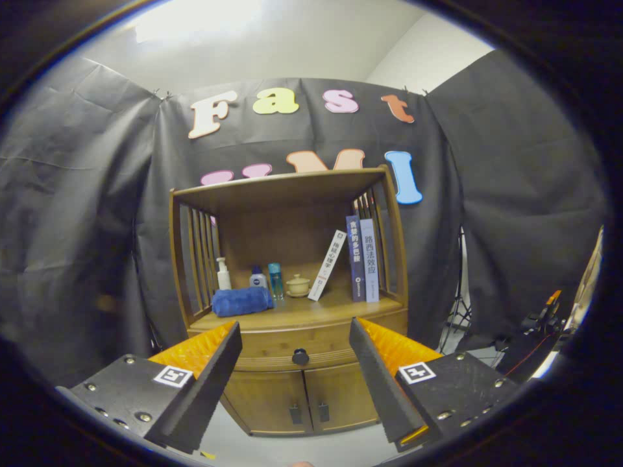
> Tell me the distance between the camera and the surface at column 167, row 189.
30.1 in.
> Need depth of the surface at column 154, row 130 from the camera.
28.9 in.
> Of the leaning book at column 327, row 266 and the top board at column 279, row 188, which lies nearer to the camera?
The top board.
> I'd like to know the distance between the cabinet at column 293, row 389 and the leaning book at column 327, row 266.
16.9 in.
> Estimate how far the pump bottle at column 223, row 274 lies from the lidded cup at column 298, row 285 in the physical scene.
10.5 in.
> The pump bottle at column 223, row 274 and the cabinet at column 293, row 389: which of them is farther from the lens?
The pump bottle.
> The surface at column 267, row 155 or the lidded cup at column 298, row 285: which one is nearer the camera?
The lidded cup at column 298, row 285.
